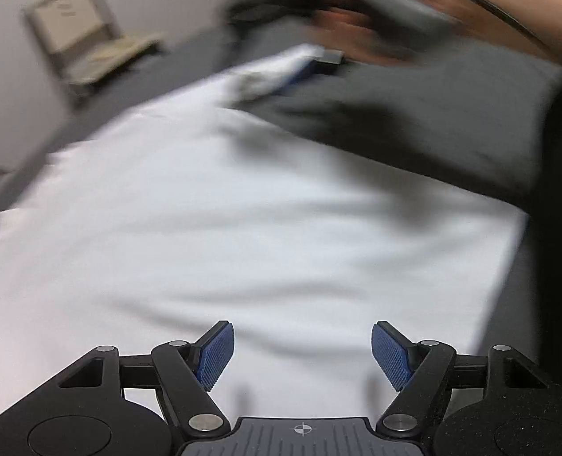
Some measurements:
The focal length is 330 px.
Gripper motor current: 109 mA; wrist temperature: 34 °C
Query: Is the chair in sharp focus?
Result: No, it's blurry.
Query: I want to know how far the spot at (68, 104) is from the white shirt near (237, 242). In inches, please. Answer in JSON.
Result: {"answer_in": 71.7}
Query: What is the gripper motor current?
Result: 109 mA
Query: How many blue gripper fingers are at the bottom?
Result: There are two blue gripper fingers at the bottom.
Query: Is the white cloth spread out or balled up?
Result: The white cloth is spread out, with some wrinkles.
Query: How far from the camera would you say the garment near (224, 224) is? In inches, please. Answer in JSON.
Result: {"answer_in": 10.1}
Query: Which of these two is further from the camera: the spot at (93, 342), the spot at (130, 103)? Answer in JSON.
Result: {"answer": "spot at (130, 103)"}
